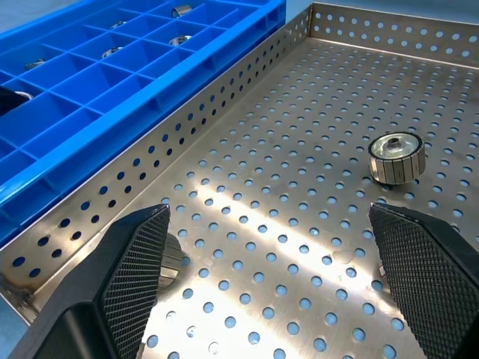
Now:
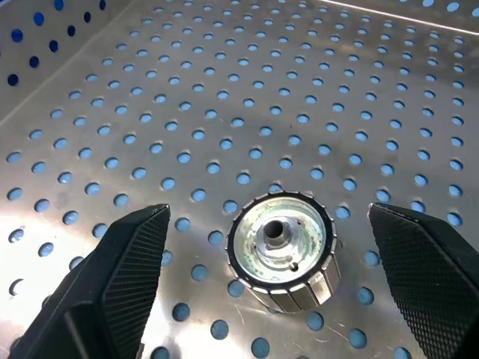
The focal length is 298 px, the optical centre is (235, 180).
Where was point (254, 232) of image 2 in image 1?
[378, 145]
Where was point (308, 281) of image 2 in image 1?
[405, 159]
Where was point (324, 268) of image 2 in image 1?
[413, 153]
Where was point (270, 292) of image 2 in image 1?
[387, 164]
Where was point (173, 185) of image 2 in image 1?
[326, 138]
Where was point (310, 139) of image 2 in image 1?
[402, 120]
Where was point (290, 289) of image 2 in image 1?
[397, 162]
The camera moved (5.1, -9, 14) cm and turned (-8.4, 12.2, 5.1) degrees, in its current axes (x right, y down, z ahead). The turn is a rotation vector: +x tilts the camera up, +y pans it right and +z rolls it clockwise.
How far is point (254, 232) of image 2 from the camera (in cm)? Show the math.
Same point in image 1: (378, 145)
Lens distortion: small
Without the rotation = (378, 145) rotated by (8.4, -12.2, -5.1) degrees = (304, 94)
Parallax in y = 94 - 232 = -138 px
Pixels from centre = 94 - 180 = -86 px
Depth = (focal length * move down - pixels from centre * move ahead) / parallax = (298 * (-9) - (-86) * 14) / (-138) = (-2682 - (-1204)) / (-138) = -1478 / (-138) = 10.7 cm
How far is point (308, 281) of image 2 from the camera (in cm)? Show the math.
Same point in image 1: (405, 159)
Lens distortion: small
Without the rotation = (405, 159) rotated by (8.4, -12.2, -5.1) degrees = (328, 107)
Parallax in y = 107 - 281 = -174 px
Pixels from centre = 107 - 180 = -73 px
Depth = (focal length * move down - pixels from centre * move ahead) / parallax = (298 * (-9) - (-73) * 14) / (-174) = (-2682 - (-1022)) / (-174) = -1660 / (-174) = 9.5 cm
